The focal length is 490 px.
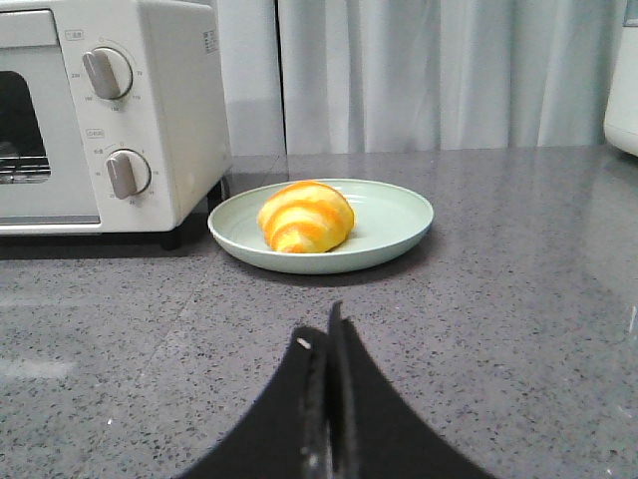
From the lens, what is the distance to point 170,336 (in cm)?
30.9

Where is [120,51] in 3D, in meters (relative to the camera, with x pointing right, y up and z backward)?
(-0.140, 0.126, -0.353)

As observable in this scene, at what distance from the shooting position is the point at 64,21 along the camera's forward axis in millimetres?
348

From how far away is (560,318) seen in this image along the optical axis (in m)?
0.308

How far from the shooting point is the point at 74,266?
41.2cm

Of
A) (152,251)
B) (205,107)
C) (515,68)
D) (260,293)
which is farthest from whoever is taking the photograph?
(515,68)

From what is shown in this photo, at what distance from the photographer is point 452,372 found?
10.42 inches

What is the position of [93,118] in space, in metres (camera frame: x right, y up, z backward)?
(-0.167, 0.082, -0.372)

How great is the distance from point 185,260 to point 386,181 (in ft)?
0.957

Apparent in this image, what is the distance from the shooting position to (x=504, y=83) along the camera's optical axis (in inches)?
27.84

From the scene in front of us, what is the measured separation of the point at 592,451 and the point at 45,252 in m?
0.435

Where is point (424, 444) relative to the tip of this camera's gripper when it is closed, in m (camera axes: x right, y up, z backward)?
(0.012, 0.002, 0.049)

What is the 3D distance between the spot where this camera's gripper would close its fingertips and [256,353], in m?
0.181

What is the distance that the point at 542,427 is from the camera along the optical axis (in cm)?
22.7

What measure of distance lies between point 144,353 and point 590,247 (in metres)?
0.348

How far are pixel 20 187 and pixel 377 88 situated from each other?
0.483m

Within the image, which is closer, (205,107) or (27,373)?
(27,373)

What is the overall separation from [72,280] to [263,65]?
0.441 metres

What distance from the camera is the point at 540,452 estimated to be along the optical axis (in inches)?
8.40

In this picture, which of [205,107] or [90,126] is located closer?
[90,126]

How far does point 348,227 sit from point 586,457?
0.246 m

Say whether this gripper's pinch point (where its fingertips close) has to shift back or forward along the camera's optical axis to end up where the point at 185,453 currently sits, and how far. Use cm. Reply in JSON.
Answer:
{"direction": "forward", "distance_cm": 10.5}

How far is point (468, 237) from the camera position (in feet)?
1.423

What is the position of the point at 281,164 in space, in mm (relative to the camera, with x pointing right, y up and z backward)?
(-50, 92, -711)

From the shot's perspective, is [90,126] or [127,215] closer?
[90,126]

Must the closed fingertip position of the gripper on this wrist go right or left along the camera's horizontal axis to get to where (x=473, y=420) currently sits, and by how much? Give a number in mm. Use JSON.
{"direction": "right", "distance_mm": 71}

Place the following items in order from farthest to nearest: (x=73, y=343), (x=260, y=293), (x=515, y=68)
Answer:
(x=515, y=68) > (x=260, y=293) > (x=73, y=343)
